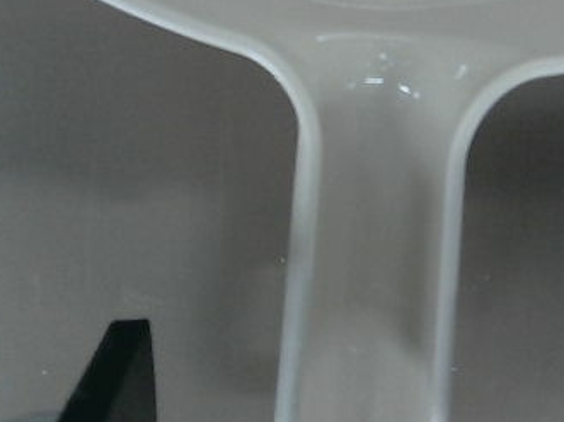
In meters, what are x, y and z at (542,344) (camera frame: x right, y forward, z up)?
(0.075, 0.230, -0.038)

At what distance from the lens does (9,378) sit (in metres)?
0.237

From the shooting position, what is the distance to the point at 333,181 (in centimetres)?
15.2

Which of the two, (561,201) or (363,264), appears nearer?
(363,264)

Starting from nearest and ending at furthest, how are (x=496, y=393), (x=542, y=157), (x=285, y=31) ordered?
(x=285, y=31) → (x=542, y=157) → (x=496, y=393)

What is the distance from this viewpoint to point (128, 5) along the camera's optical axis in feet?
0.441

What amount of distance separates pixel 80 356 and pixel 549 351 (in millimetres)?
134

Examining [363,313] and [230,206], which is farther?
[230,206]

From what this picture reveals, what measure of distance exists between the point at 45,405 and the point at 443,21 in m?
0.160

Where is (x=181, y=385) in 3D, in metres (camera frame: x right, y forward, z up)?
(-0.029, 0.236, -0.050)

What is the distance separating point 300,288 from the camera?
159 millimetres

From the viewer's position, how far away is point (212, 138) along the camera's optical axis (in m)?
0.213

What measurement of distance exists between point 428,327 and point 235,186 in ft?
0.254

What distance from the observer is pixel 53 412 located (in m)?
0.240

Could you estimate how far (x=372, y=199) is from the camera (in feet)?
0.503

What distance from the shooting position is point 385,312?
0.522 ft

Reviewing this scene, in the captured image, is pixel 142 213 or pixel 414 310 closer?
pixel 414 310

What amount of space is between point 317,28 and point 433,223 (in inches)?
1.72

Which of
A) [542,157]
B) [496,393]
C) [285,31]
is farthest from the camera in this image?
[496,393]

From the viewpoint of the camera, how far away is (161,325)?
231mm

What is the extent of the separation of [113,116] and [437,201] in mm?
99

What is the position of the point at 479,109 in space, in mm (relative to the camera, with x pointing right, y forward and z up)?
(35, 139, 18)

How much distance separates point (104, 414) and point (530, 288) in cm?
14.4
